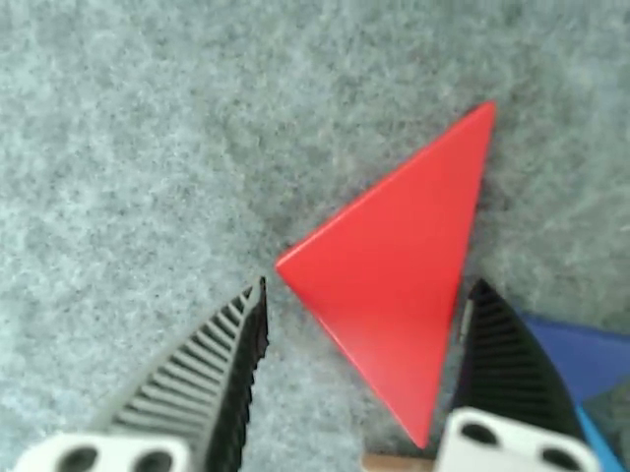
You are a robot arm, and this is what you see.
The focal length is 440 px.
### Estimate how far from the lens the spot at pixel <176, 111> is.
That's 119mm.

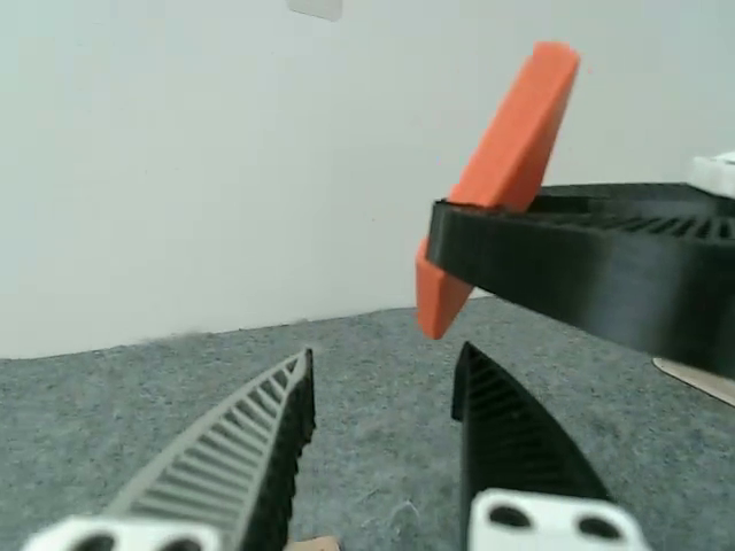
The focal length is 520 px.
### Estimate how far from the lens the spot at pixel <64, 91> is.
That's 455mm.

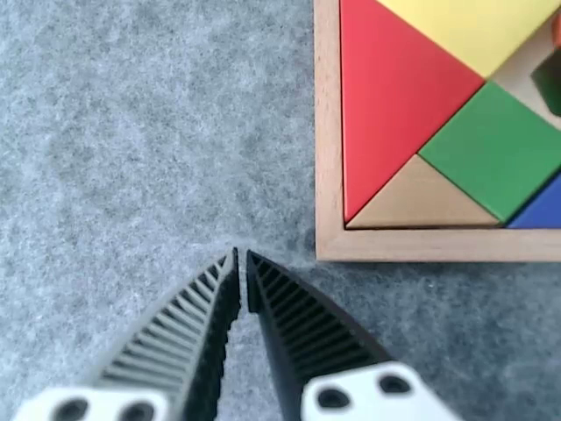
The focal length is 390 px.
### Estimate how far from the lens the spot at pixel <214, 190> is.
That's 157mm.

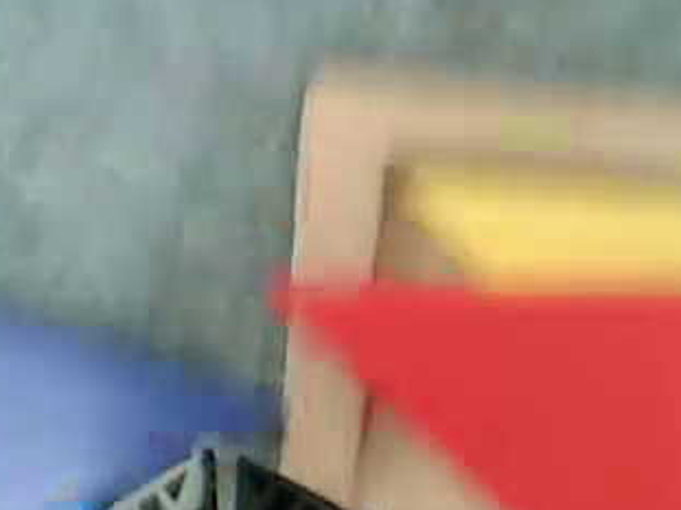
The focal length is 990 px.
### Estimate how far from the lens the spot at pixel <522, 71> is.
That's 142mm.

